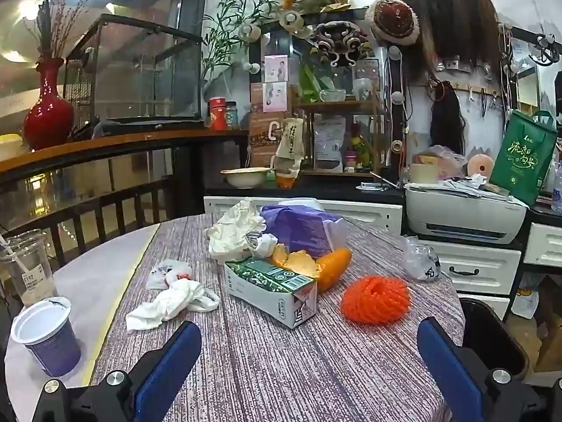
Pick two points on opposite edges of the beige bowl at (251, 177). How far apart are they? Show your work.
Actual span ≈ 15.7 cm
Opposite edges: (226, 180), (266, 176)
Span in the image = √((266 - 226)² + (180 - 176)²) = 40 px
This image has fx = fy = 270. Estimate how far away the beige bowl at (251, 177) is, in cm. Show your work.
Distance = focal length × actual span / span in the image = 270 × 15.7 / 40 = 106.0 cm
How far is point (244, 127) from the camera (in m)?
1.281
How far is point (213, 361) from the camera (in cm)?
23.4
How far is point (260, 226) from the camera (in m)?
0.378
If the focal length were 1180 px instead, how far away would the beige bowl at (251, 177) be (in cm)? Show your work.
Distance = focal length × actual span / span in the image = 1180 × 15.7 / 40 = 463.1 cm
